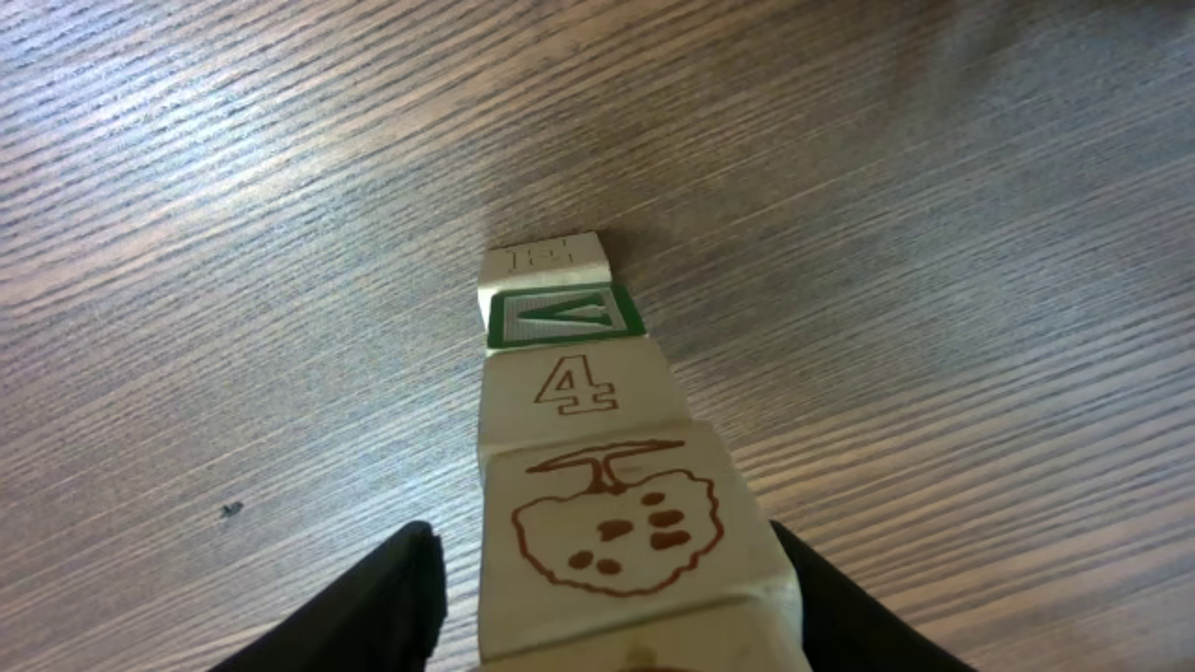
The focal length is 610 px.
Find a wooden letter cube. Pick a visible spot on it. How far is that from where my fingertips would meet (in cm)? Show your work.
Where the fingertips would meet: at (592, 551), depth ~ 9.5 cm
Wooden letter cube: at (628, 531), depth ~ 7.3 cm
Ahead = object depth - fingertip depth = 7.3 - 9.5 = -2.2 cm
Right of the fingertips ~ 0.5 cm
Down from the fingertips ~ -1.0 cm
Straight-line distance = sqrt(ahead**2 + right**2 + down**2) = sqrt((-2.2)**2 + 0.5**2 + (-1.0)**2) = 2.5 cm
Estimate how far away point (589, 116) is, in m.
0.150
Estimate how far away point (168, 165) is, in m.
0.145
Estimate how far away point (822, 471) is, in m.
0.206
